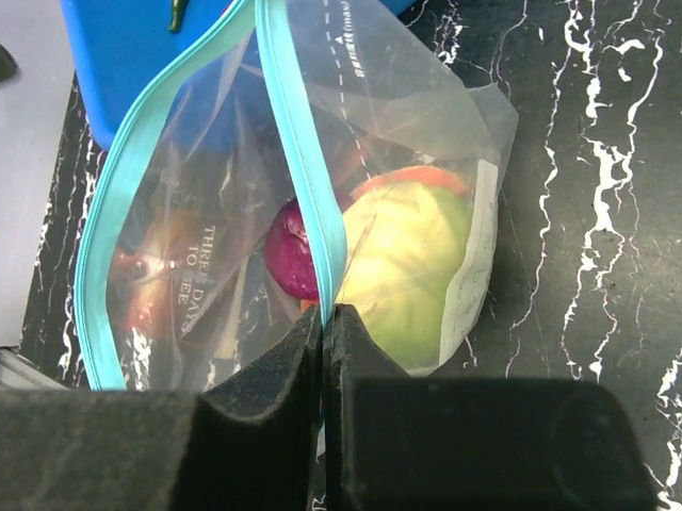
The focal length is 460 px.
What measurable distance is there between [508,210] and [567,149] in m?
0.058

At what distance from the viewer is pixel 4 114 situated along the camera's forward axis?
643 mm

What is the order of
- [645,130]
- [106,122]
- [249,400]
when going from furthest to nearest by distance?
[106,122]
[645,130]
[249,400]

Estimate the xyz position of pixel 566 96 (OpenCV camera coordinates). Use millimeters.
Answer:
(163, -115, 329)

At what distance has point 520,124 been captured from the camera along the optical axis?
1.128ft

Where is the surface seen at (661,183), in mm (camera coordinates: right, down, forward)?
(208, -47, 293)

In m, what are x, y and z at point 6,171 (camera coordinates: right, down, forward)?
(-0.470, -0.118, 0.656)

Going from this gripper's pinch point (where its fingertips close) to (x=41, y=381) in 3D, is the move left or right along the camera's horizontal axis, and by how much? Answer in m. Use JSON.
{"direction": "left", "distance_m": 0.402}

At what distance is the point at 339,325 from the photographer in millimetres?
122

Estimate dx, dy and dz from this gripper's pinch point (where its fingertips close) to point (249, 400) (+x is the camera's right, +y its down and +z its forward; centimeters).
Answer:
(-1.0, 0.5, -7.4)

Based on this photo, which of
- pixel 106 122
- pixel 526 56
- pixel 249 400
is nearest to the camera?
pixel 249 400

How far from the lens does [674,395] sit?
275 mm

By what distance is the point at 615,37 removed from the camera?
0.317 meters

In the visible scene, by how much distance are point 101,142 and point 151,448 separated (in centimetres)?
42.5

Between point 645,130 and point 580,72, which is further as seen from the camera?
point 580,72

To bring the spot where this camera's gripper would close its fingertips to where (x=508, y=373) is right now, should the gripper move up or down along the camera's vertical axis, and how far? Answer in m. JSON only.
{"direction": "down", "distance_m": 0.066}

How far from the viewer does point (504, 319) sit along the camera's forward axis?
332mm

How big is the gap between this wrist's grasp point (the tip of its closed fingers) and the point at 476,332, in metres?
0.223

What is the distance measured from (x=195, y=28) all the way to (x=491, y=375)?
49.7 cm

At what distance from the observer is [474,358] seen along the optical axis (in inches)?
13.36

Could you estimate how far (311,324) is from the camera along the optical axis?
0.410 ft

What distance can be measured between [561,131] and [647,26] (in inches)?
3.39

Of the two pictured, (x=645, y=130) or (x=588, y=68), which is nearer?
(x=645, y=130)

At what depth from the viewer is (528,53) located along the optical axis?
1.139ft

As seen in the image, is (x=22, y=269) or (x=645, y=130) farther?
(x=22, y=269)

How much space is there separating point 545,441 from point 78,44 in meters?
0.525
